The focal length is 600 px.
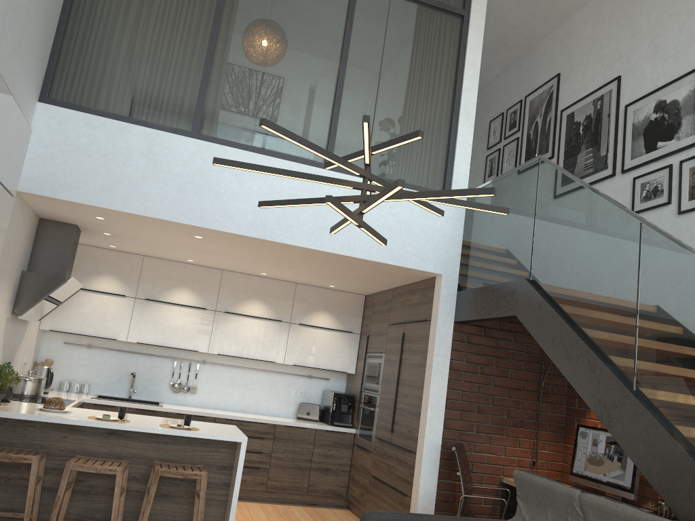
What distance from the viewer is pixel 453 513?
5024 millimetres

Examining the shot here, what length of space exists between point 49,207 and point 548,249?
12.7 feet

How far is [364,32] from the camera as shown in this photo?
5.48 metres

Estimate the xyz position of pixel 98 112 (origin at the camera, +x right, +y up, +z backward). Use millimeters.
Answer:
(-1925, 1142, -4658)

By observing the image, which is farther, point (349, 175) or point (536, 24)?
point (536, 24)

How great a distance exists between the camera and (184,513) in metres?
4.62

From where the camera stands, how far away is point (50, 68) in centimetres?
460

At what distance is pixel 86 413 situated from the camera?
4718 millimetres

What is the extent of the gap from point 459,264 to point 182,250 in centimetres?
270

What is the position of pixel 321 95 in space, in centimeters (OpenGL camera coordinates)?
(-23, 144, -526)

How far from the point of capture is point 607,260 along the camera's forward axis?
361 cm

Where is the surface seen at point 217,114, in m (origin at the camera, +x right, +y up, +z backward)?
(-1.07, 1.21, -4.96)

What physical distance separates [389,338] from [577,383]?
2.81 meters

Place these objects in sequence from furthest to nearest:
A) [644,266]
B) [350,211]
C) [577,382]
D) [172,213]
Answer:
[172,213], [577,382], [644,266], [350,211]

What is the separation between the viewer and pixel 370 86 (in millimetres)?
5415

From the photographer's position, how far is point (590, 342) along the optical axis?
361 centimetres

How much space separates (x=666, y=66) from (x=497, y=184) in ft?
5.68

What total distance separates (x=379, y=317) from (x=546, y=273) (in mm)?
2765

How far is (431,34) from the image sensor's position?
568 cm

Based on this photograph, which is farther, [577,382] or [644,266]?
[577,382]

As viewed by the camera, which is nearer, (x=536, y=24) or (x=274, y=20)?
(x=274, y=20)

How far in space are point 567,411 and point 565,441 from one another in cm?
26

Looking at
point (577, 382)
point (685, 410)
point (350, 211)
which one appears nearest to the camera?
point (350, 211)
